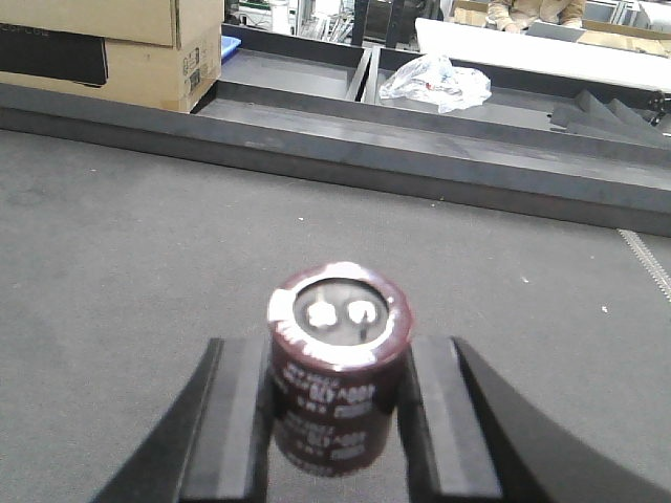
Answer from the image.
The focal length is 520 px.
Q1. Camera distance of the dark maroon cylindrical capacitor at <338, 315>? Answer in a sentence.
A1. The dark maroon cylindrical capacitor at <338, 315> sits 111 millimeters from the camera.

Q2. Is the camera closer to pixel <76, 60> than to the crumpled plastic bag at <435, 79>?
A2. yes

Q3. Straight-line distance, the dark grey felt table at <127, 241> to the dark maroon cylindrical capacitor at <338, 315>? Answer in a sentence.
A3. Going straight from the dark grey felt table at <127, 241> to the dark maroon cylindrical capacitor at <338, 315> covers 582 millimeters.

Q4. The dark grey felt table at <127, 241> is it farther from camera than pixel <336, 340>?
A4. yes

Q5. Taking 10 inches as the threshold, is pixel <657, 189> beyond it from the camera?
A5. yes

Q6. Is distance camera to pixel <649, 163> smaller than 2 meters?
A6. yes

